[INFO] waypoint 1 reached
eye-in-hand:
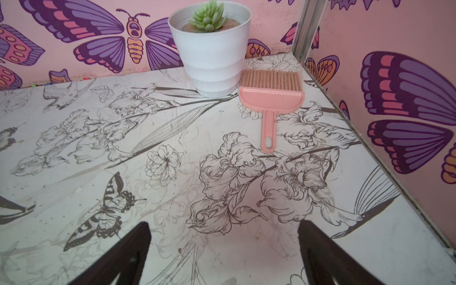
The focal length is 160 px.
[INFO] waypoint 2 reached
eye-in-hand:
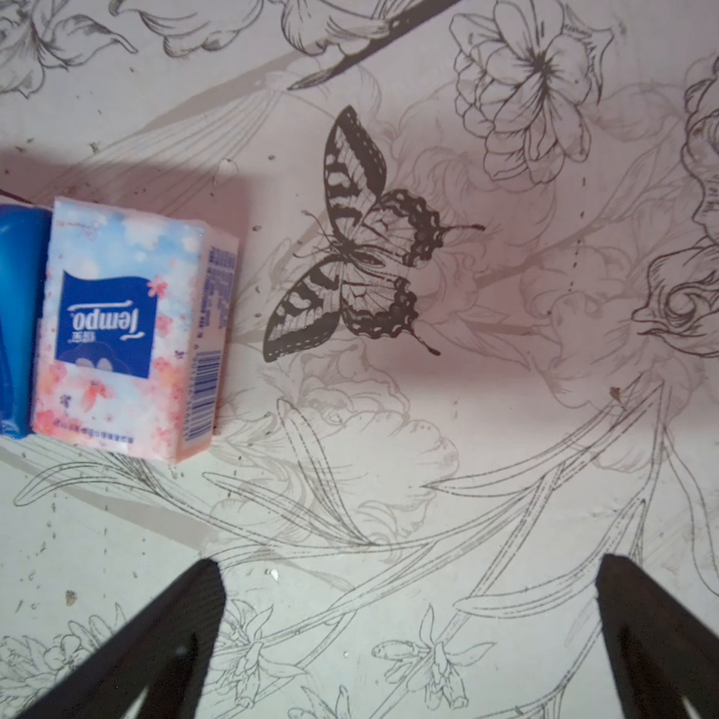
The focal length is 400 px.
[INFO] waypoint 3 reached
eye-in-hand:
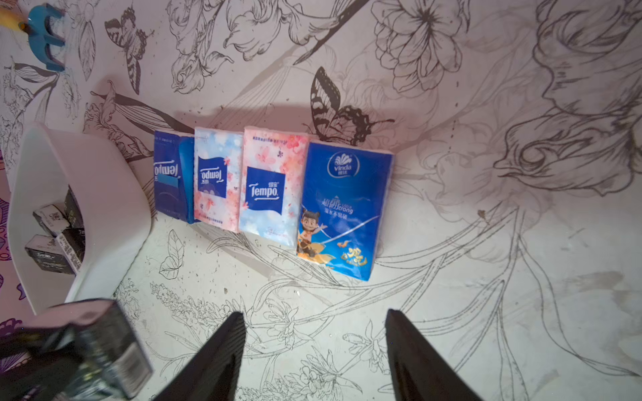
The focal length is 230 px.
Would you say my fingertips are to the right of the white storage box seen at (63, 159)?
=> yes
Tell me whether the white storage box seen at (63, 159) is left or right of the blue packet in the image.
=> left
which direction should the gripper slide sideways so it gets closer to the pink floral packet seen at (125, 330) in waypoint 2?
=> left
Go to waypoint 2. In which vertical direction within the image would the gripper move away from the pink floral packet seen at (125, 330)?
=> down
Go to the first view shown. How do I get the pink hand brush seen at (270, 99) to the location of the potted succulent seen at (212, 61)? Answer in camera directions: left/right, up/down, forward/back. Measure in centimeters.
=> 10.3 centimeters to the left / 3.9 centimeters up / 5.6 centimeters back
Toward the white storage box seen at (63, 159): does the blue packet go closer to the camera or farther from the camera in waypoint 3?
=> farther
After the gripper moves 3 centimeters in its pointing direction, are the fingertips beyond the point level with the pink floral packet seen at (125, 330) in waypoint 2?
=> no
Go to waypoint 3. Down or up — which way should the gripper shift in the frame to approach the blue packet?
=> up
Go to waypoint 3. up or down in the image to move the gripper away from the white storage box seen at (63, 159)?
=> down
